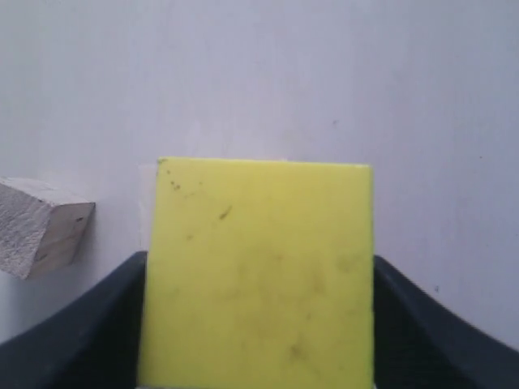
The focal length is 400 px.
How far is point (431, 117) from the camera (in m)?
0.274
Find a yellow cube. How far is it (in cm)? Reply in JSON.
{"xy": [259, 276], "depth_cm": 10.4}
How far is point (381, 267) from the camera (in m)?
0.107
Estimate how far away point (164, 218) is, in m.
0.107
